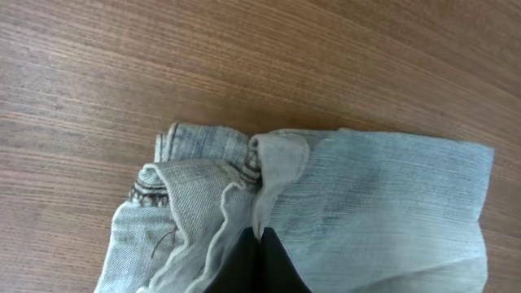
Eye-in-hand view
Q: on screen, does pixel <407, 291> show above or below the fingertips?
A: Below.
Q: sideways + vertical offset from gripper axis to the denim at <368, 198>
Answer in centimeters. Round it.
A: Right by 8 centimeters, down by 5 centimeters.
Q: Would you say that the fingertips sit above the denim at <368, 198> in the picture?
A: No.
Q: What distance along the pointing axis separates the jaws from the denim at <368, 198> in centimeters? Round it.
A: 9 centimeters.
